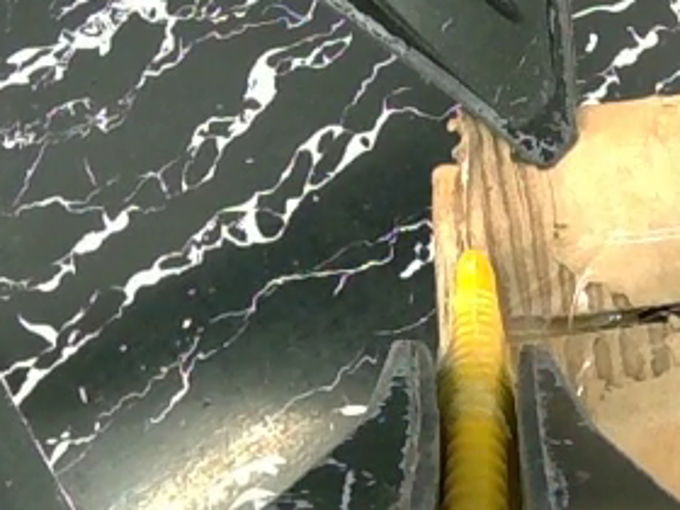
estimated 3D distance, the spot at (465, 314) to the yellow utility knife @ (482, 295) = 8 mm
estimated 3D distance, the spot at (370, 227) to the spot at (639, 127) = 243 mm
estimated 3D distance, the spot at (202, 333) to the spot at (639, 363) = 280 mm
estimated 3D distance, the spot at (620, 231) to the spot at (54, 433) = 310 mm
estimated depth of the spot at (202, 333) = 451 mm
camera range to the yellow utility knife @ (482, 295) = 164 mm
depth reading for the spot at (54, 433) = 445 mm
